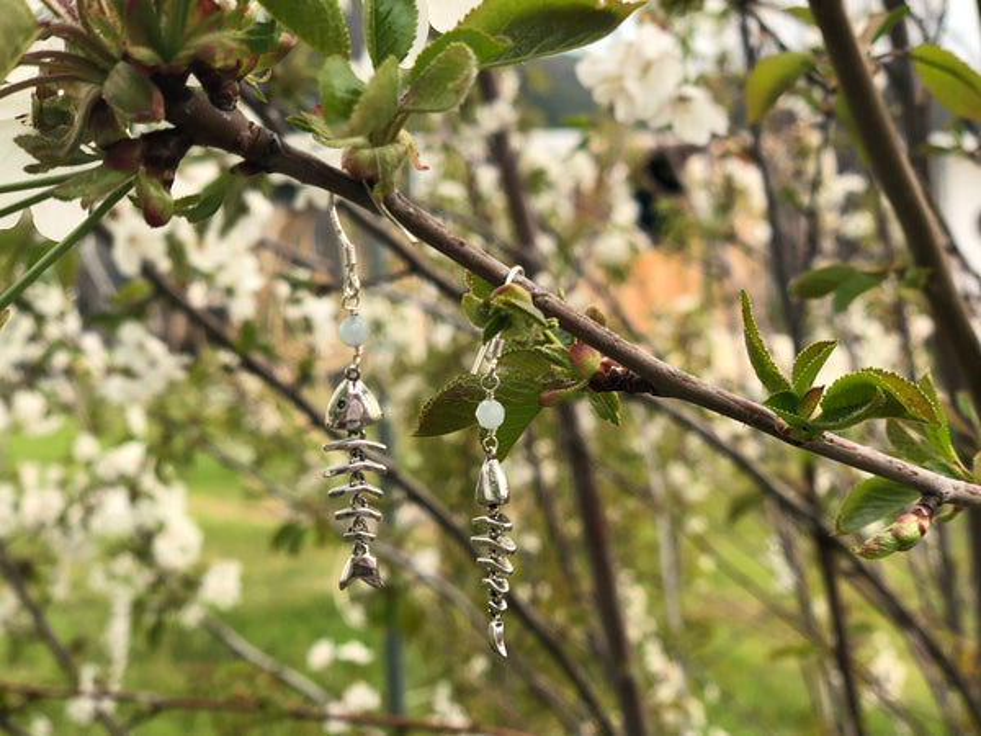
The estimated width of the green leaf at (466, 404) is 14 millimeters.
From the image, the width of the dangling earring chain at (353, 421) is estimated at 9 millimeters.
From one end to the other, the dangling earring chain at (353, 421) is roughly 63 millimeters.
